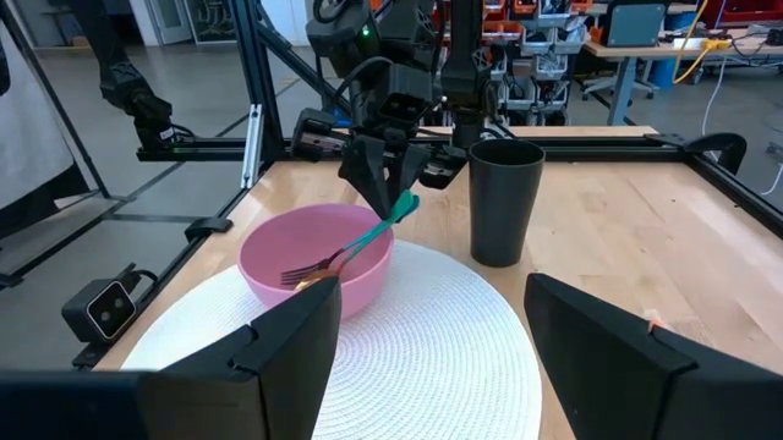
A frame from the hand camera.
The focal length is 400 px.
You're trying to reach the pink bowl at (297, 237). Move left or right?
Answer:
left
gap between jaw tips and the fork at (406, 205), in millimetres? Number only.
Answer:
270
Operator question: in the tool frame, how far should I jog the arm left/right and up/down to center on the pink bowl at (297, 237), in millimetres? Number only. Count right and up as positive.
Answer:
-114, -113
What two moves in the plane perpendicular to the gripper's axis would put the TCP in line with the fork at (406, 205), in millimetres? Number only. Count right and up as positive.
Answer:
3, -63
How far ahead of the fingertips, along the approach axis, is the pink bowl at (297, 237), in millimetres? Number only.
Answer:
302
